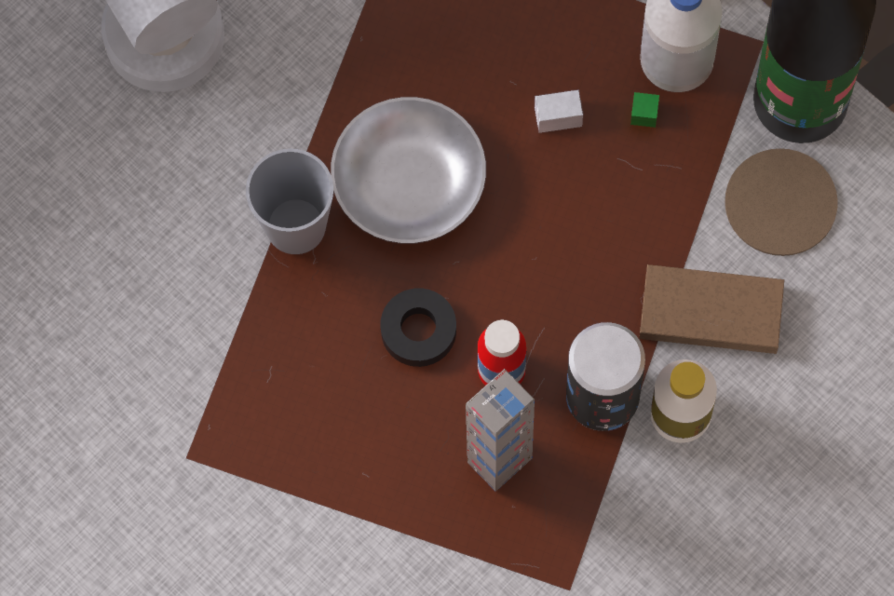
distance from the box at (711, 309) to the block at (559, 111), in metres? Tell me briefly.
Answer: Just about 0.23 m.
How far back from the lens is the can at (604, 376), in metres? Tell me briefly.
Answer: Close to 2.85 m.
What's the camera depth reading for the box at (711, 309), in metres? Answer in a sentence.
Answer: It's about 2.98 m away.
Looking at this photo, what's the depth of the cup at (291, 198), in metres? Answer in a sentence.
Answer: It's roughly 3.03 m from the lens.
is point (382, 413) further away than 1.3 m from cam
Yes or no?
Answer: yes
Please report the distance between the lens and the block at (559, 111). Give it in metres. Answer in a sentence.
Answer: The camera is 3.03 m from the block at (559, 111).
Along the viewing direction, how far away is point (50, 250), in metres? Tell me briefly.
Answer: 3.03 m, roughly.
